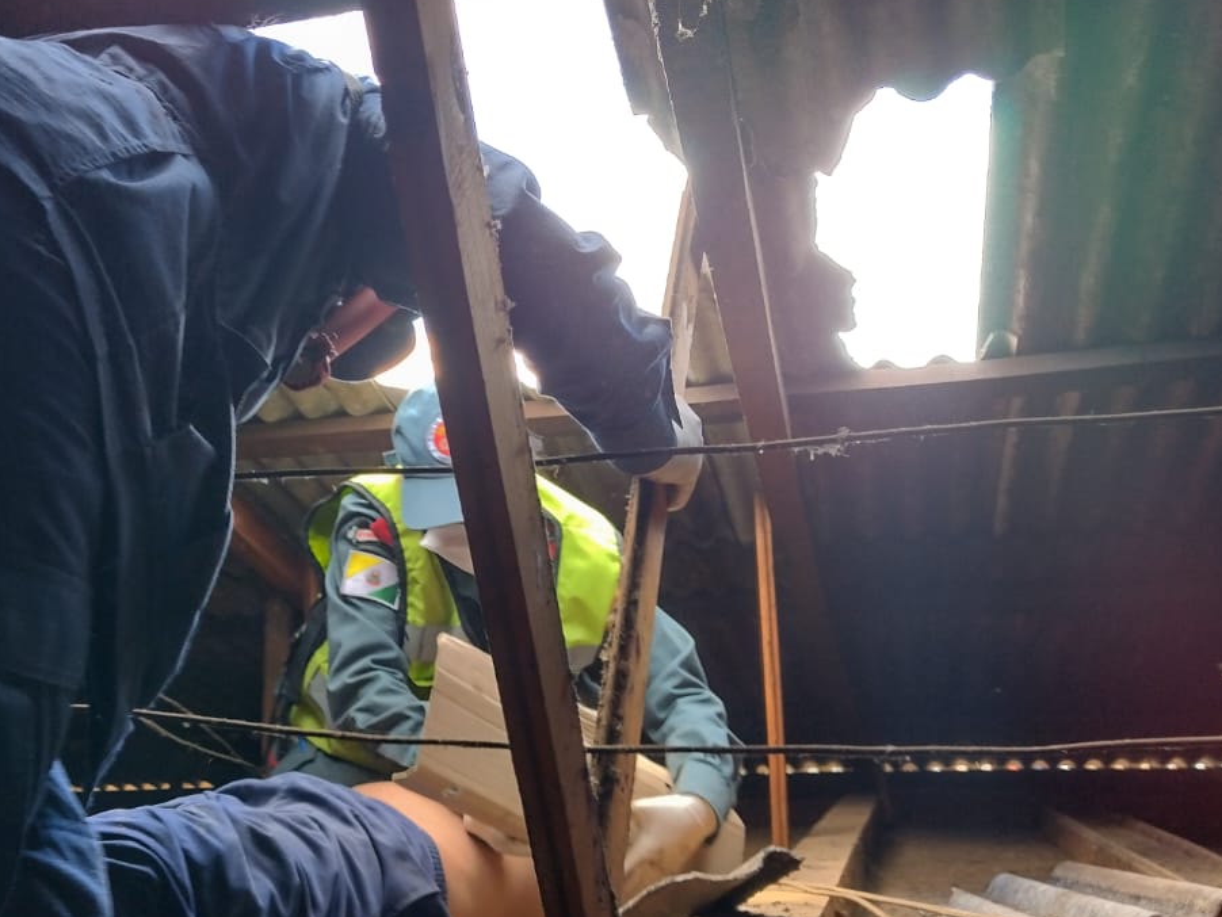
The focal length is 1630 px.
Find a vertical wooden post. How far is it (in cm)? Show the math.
Location: (642, 587)
Edge pixels: (610, 879), (688, 190)
Apparent size = √((688 - 610)² + (879 - 190)²) = 693 px
Physical size ≈ 74.0 cm
Distance from the camera = focal length · physical size / apparent size = 1630 · 74.0 / 693 = 174.1 cm
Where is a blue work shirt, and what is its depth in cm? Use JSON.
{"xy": [237, 274], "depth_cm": 153.2}
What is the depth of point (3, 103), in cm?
129.2
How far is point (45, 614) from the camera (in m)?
1.226
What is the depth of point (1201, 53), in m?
2.522
